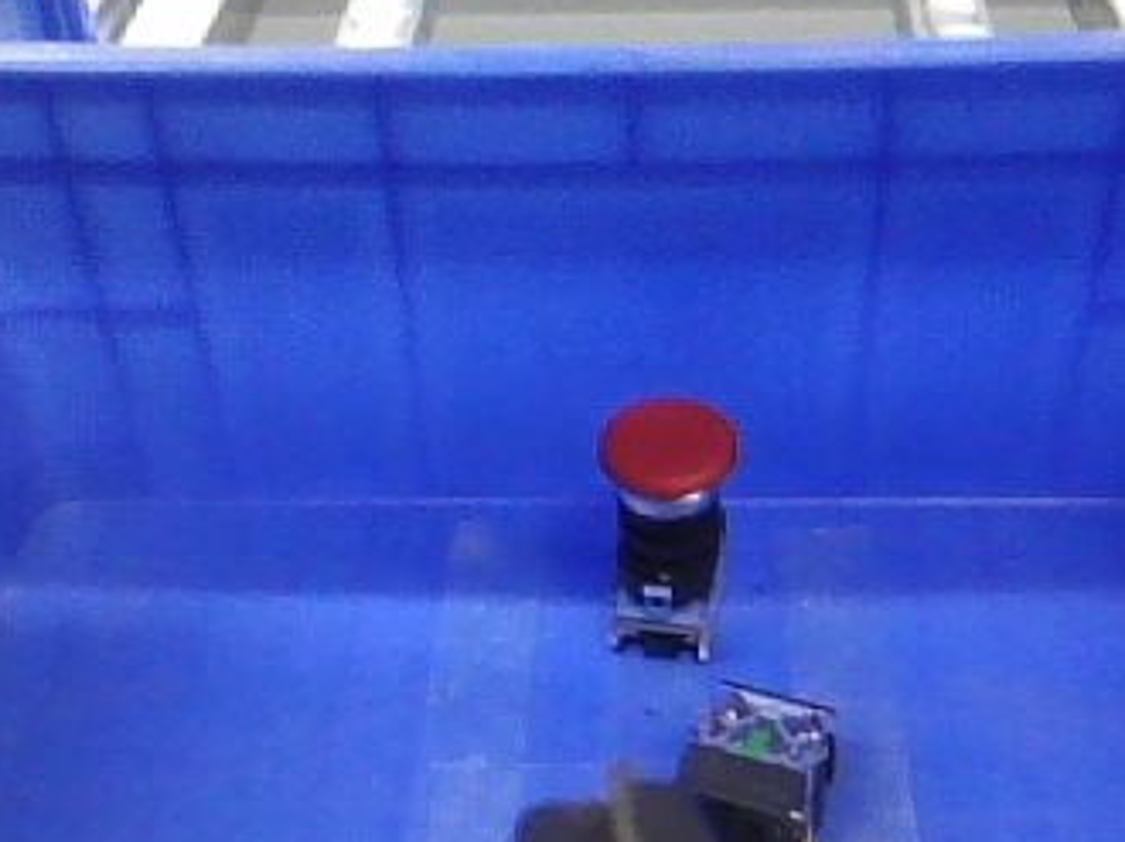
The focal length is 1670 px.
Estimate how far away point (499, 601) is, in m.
0.522
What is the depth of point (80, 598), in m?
0.528
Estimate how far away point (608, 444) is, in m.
0.462
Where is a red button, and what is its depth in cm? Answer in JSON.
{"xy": [669, 448], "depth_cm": 45.9}
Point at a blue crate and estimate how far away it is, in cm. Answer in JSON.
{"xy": [56, 570], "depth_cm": 53.7}
